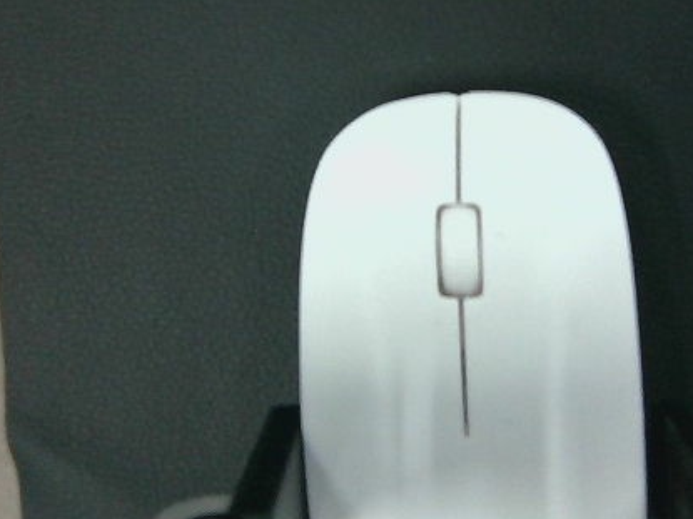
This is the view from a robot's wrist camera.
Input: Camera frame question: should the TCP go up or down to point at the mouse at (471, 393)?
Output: up
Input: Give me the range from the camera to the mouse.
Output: 13 centimeters
